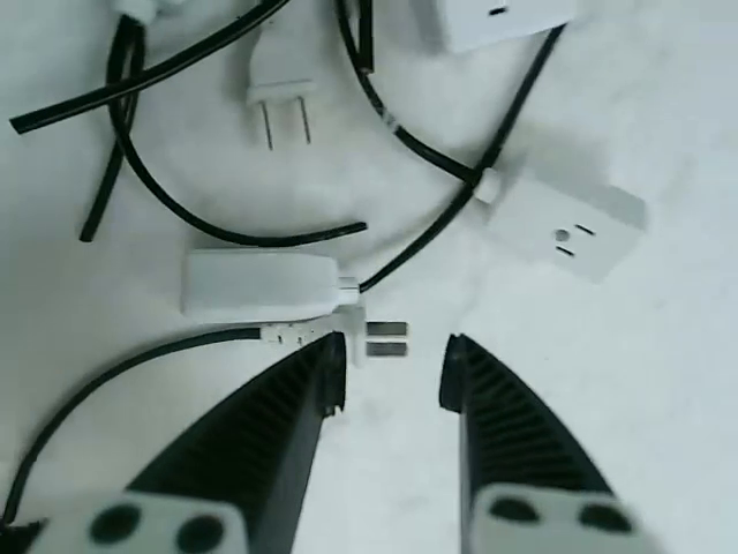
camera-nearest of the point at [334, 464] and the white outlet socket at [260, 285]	The white outlet socket at [260, 285]
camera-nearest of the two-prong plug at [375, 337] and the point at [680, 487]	The two-prong plug at [375, 337]
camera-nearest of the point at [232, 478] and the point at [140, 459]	The point at [232, 478]
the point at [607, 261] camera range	19.3 cm
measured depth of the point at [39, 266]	17.7 cm
